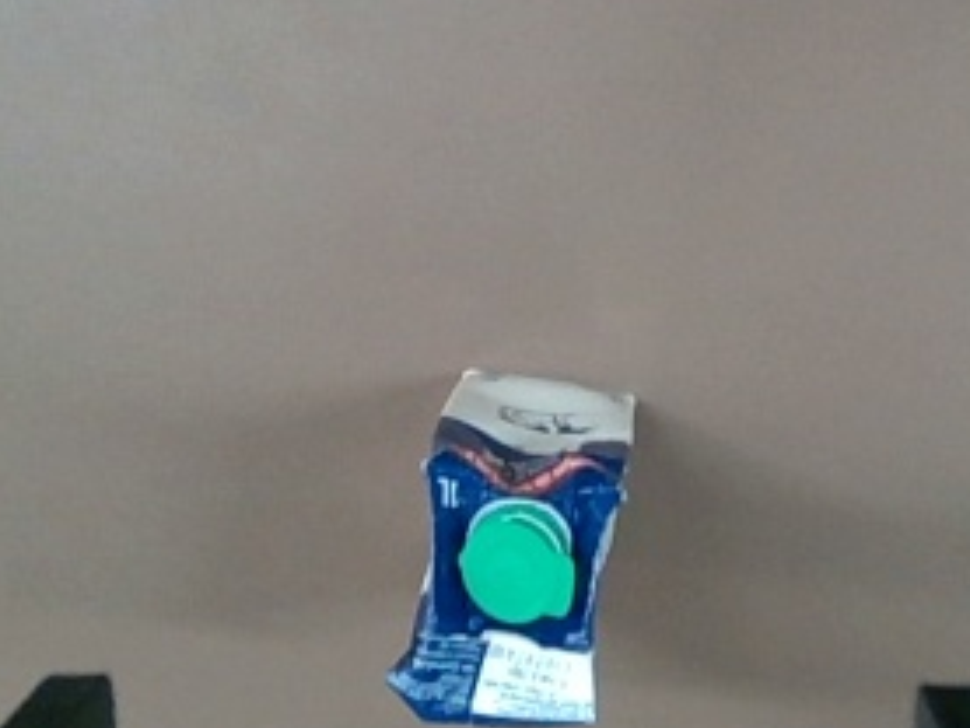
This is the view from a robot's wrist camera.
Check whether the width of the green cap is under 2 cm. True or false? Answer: False.
